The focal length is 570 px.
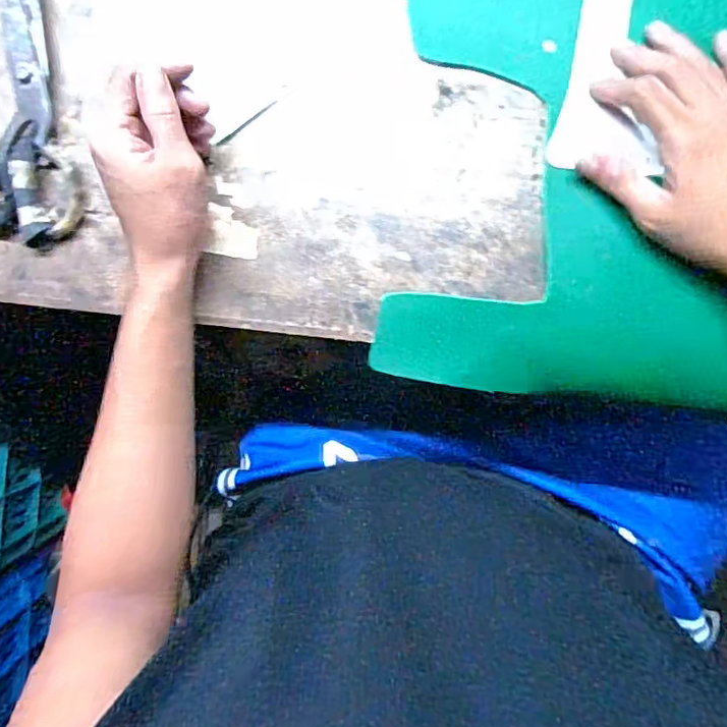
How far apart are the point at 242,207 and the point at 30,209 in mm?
161

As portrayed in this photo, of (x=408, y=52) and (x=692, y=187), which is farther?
(x=408, y=52)

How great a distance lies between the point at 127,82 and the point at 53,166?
0.124m

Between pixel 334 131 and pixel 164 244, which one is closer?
pixel 164 244

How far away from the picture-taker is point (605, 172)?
0.370 m

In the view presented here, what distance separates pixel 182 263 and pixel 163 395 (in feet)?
0.305

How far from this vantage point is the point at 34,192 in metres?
0.402

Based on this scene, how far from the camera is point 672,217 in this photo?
1.170 feet

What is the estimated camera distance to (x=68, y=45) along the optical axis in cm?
39.8

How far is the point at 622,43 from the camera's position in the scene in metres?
0.382

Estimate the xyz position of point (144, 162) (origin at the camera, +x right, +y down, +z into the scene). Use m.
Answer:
(-0.137, -0.125, 0.333)

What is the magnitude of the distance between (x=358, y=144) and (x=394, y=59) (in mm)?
65

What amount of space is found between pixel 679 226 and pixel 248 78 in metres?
0.307

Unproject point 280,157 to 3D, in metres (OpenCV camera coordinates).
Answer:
(-0.064, -0.154, 0.407)

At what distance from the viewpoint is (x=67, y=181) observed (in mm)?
405

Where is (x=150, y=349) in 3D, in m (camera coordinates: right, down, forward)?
(-0.145, -0.010, 0.371)

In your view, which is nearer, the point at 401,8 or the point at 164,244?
the point at 164,244

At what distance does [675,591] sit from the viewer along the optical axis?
543mm

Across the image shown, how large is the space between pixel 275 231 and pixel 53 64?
21.6 centimetres

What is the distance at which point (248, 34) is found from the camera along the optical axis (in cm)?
40.4

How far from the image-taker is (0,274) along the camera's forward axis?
0.416 m
